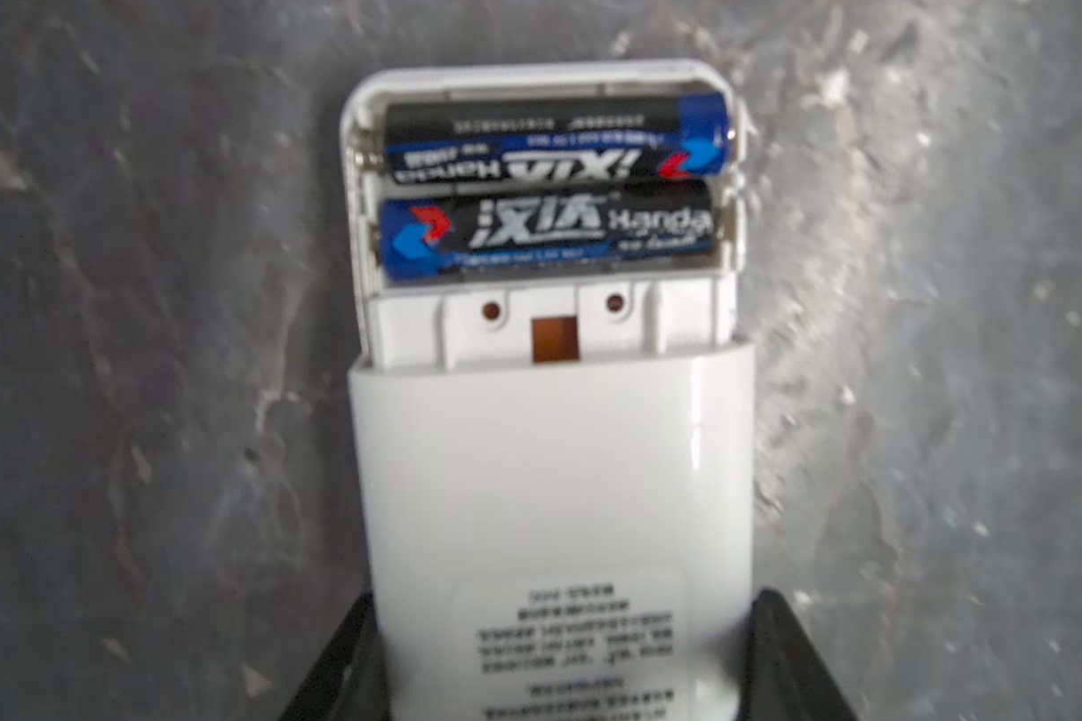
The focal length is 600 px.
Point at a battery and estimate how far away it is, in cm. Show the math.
Position in the image: (585, 139)
Edge pixels: (384, 147), (733, 135)
Span in pixels = √((733 - 384)² + (147 - 135)²) = 349 px
Real span ≈ 4.5 cm
Depth = focal length · real span / span in pixels = 600 · 4.5 / 349 = 7.7 cm
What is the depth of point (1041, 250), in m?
0.101
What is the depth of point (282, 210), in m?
0.092
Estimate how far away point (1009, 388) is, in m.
0.105
